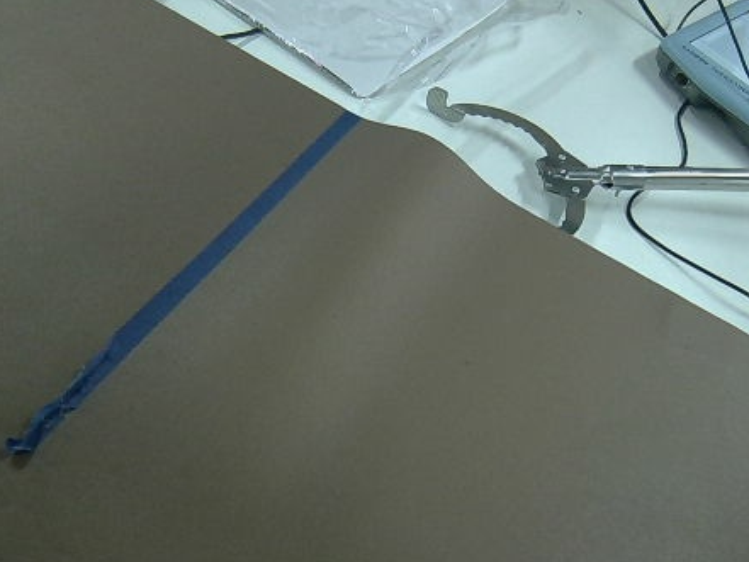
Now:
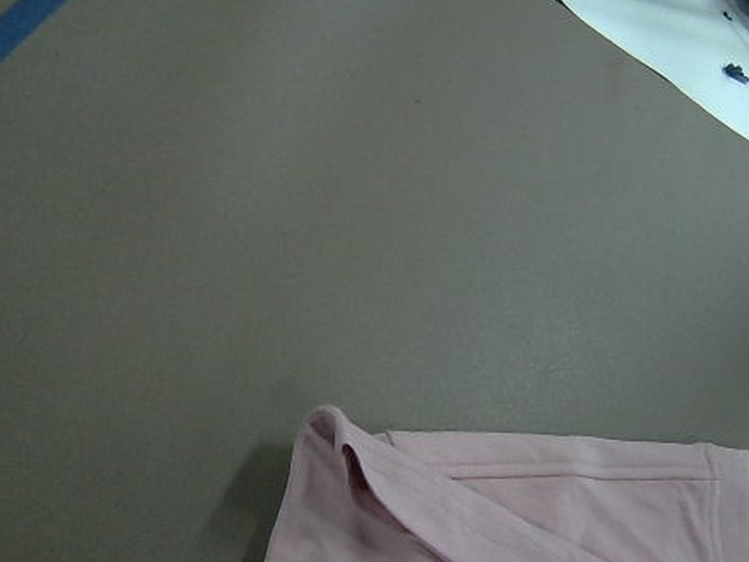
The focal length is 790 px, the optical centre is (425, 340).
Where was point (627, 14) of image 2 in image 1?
[707, 230]
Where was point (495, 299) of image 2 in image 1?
[531, 551]
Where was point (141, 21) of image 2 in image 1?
[232, 318]
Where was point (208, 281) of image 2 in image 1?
[265, 546]
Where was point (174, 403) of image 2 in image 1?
out of view
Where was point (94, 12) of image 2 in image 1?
[194, 316]
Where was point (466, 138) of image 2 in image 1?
[511, 394]
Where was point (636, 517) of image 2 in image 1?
out of view
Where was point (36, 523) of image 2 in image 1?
out of view
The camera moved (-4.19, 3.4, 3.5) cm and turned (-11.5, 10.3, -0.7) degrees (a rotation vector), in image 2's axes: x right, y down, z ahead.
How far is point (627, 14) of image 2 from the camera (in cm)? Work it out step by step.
Same point in image 1: (707, 230)
Lens distortion: small
Corrected for the turn = (707, 230) rotated by (11.5, -10.3, 0.7) degrees = (566, 73)
Parallax in x = 566 − 627 = -61 px
Pixels from centre = 566 − 425 = 141 px
Depth = (focal length × move right − pixels from centre × move ahead) ÷ parallax = (790 × (-4.19) − 141 × 3.5) ÷ (-61) = (-3310.1 − 493.5) ÷ (-61) = -3803.6 ÷ (-61) = 62.4 cm
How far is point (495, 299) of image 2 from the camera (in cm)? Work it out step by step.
Same point in image 1: (531, 551)
Lens distortion: small
Corrected for the turn = (531, 551) rotated by (11.5, -10.3, 0.7) degrees = (385, 387)
Parallax in x = 385 − 495 = -110 px
Pixels from centre = 385 − 425 = -40 px
Depth = (focal length × move right − pixels from centre × move ahead) ÷ parallax = (790 × (-4.19) − (-40) × 3.5) ÷ (-110) = (-3310.1 − (-140)) ÷ (-110) = -3170.1 ÷ (-110) = 28.8 cm
